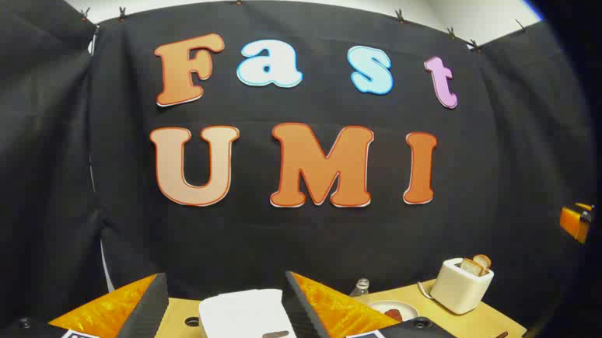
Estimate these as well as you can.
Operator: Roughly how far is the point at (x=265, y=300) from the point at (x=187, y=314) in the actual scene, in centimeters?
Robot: about 33.5 centimeters
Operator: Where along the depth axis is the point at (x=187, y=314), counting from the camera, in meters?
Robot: about 0.611 meters
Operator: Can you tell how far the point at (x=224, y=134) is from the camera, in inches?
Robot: about 30.9 inches
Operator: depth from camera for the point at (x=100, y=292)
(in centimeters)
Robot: about 64.6 centimeters
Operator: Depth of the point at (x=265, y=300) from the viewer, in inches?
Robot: about 20.4 inches
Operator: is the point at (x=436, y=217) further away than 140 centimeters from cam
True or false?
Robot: false
